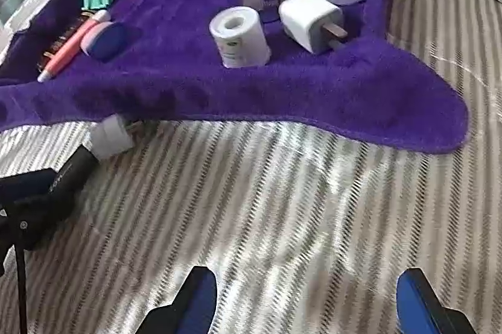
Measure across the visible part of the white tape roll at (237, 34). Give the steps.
True size ≈ 2.8 cm
Edges: (216, 46), (263, 31)
Size in the image = sqrt((263 - 216)^2 + (46 - 31)^2) = 49 px
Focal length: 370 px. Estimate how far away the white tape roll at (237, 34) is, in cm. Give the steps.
Depth = focal length * true size / size in the image = 370 * 2.8 / 49 = 21.1 cm
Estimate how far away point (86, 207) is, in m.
0.198
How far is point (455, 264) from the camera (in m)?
0.150
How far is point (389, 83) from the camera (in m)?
0.159
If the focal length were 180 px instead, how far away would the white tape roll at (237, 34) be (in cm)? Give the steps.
Depth = focal length * true size / size in the image = 180 * 2.8 / 49 = 10.3 cm
